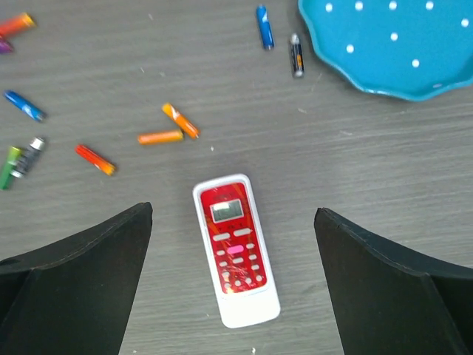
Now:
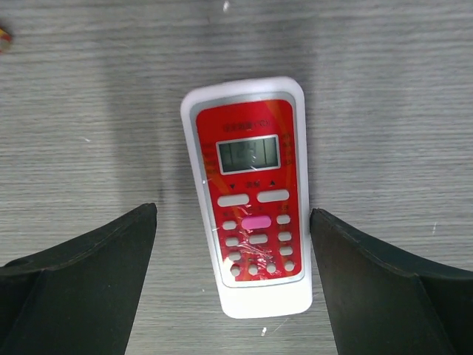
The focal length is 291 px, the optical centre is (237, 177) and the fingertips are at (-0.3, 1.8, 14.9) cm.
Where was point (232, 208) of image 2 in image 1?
[221, 241]
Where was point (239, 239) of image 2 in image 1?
[227, 262]
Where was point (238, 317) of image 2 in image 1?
[232, 327]
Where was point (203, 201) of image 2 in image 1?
[205, 239]
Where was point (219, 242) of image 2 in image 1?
[216, 265]
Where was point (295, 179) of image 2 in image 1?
[252, 221]
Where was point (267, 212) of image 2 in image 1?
[241, 242]
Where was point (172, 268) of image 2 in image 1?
[187, 297]
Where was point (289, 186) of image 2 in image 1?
[249, 226]
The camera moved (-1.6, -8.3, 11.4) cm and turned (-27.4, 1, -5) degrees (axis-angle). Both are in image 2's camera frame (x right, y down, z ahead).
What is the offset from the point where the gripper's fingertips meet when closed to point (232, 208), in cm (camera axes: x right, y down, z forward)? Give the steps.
Same point in image 1: (221, 241)
Lens distortion: small
Corrected for the turn = (221, 241) rotated by (27.4, -1, 5) degrees = (216, 97)
Disparity in y = 97 - 208 = -111 px
Pixels from centre = 97 - 177 = -80 px
Depth = (focal length × move down - pixels from centre × move ahead) / disparity = (291 × (-8.3) - (-80) × 11.4) / (-111) = (-2415.3 - (-912)) / (-111) = -1503.3 / (-111) = 13.5 cm
Right of the camera = (x - centre x) × depth / focal length = (232 - 237) × 13.5 / 291 = -0.2 cm
Down from the camera = (y - centre y) × depth / focal length = (208 - 177) × 13.5 / 291 = 1.4 cm
Offset = (right, down, depth) - fingertips = (-0.2, 1.4, 13.5) - (-0.3, 1.8, 14.9) = (0.1, -0.4, -1.4) cm
Would the fingertips close on that exact spot? maybe
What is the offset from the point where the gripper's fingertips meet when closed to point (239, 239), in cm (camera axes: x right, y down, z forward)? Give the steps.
Same point in image 1: (227, 262)
Lens distortion: small
Corrected for the turn = (227, 262) rotated by (27.4, -1, 5) degrees = (221, 119)
Disparity in y = 119 - 239 = -120 px
Pixels from centre = 119 - 177 = -58 px
Depth = (focal length × move down - pixels from centre × move ahead) / disparity = (291 × (-8.3) - (-58) × 11.4) / (-120) = (-2415.3 - (-661.2)) / (-120) = -1754.1 / (-120) = 14.6 cm
Right of the camera = (x - centre x) × depth / focal length = (239 - 237) × 14.6 / 291 = 0.1 cm
Down from the camera = (y - centre y) × depth / focal length = (239 - 177) × 14.6 / 291 = 3.1 cm
Offset = (right, down, depth) - fingertips = (0.1, 3.1, 14.6) - (-0.3, 1.8, 14.9) = (0.4, 1.3, -0.3) cm
Would the fingertips close on that exact spot? yes
